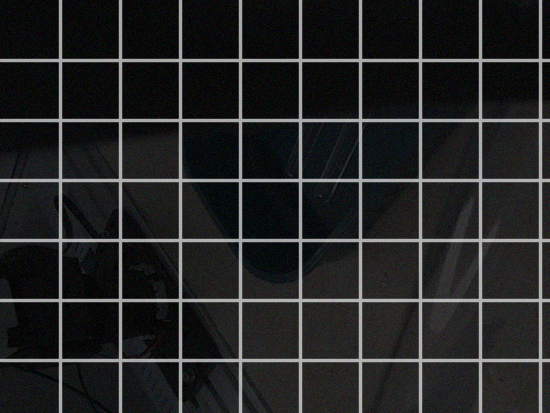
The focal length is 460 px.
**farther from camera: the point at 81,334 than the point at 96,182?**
No

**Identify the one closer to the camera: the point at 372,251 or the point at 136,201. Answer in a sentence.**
The point at 372,251 is the nearer one.

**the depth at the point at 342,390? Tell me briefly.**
Estimated at 34.1 cm.

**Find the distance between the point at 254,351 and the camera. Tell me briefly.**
About 40.6 cm.

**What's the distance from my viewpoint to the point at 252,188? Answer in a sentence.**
It's about 37.9 cm away.

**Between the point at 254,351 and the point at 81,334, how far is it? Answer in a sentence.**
That's roughly 13.7 cm.

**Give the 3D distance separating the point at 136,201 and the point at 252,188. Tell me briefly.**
18.9 cm

